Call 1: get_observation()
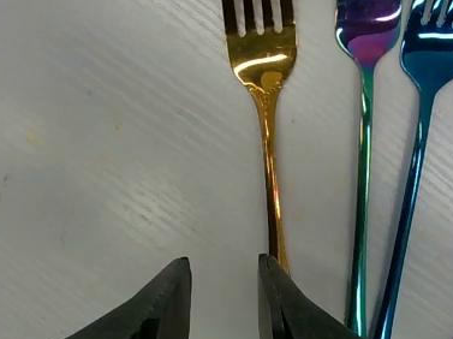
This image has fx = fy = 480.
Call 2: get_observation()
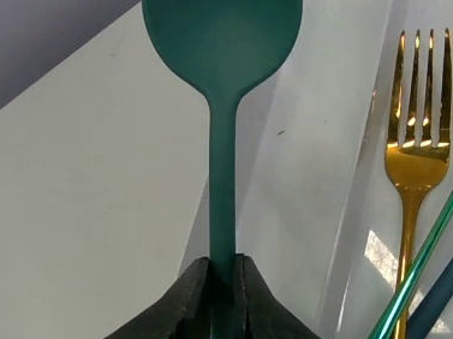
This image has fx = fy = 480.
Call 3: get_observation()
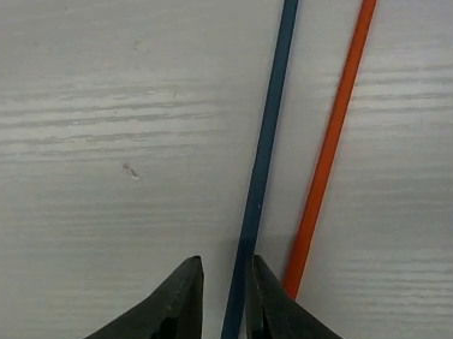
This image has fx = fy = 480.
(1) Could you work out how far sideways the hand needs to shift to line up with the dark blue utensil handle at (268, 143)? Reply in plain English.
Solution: From here, 1.5 cm to the right.
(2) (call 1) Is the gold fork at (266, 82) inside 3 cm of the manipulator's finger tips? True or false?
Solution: False.
